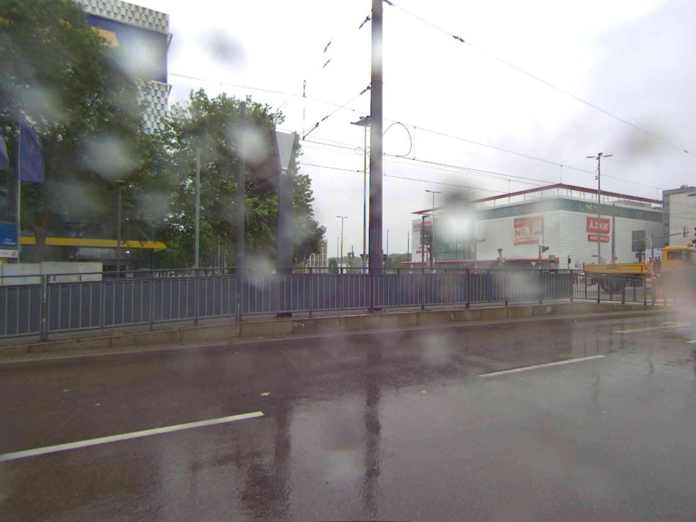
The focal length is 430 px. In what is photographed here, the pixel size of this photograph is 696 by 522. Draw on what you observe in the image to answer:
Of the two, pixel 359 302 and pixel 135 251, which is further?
pixel 135 251

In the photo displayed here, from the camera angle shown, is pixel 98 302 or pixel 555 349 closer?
pixel 98 302

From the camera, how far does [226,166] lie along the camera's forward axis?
43.7 meters

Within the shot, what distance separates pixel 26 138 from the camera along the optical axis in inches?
1130

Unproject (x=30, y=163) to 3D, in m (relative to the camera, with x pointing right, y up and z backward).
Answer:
(-20.71, 6.09, -28.89)

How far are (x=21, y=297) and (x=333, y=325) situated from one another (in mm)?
5044

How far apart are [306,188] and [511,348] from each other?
102 feet

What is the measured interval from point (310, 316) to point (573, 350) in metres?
8.88

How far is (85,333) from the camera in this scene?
6.69 metres

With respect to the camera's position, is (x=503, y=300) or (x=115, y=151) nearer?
(x=503, y=300)

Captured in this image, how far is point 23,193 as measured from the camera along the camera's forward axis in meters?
34.5

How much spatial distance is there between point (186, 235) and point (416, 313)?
31.7m

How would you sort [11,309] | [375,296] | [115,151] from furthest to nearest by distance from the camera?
[115,151]
[375,296]
[11,309]

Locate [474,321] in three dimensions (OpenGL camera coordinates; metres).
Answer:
(3.00, -1.37, -9.99)

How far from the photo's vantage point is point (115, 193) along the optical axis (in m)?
32.7

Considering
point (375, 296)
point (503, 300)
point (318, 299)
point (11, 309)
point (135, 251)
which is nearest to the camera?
point (11, 309)

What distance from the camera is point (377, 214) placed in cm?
977

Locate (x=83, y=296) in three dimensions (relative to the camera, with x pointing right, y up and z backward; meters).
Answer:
(-4.06, -0.52, -6.74)

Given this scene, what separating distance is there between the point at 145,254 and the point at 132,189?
79.5 feet

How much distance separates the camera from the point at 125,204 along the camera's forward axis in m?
31.6

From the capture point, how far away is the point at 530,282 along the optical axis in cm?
1193

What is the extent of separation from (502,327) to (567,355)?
13.4 ft

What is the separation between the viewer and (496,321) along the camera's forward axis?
10191 millimetres
